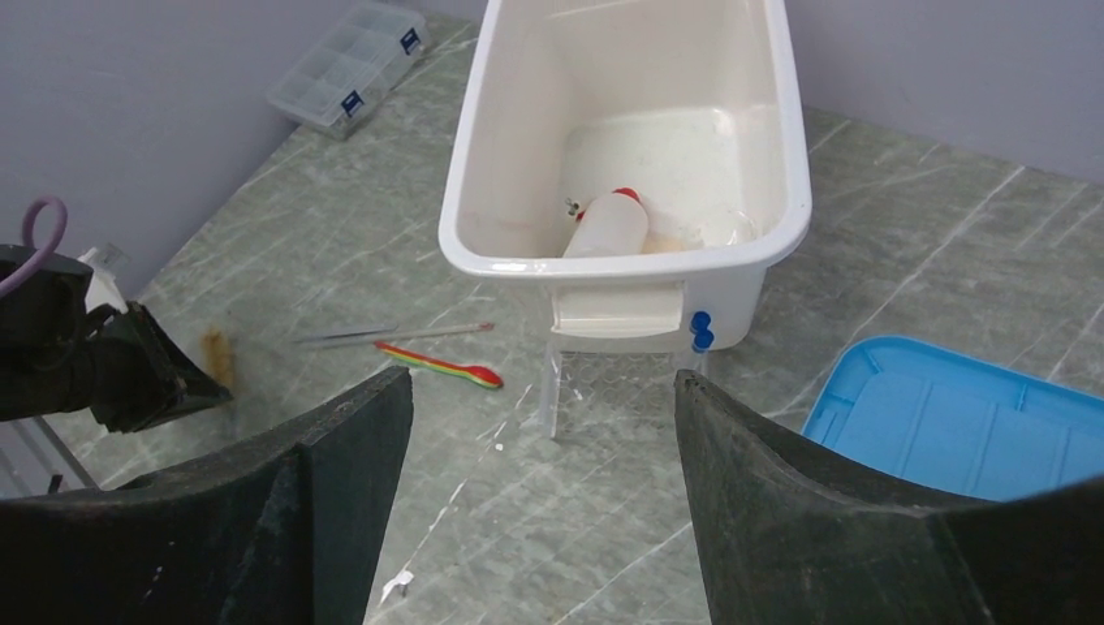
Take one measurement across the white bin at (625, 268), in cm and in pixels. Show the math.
Physical size ≈ 23.2 cm
Edge pixels: (449, 176), (807, 176)
Apparent size = 807 − 449 = 358 px
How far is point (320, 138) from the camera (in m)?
0.736
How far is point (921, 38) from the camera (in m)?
0.462
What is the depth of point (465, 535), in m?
0.456
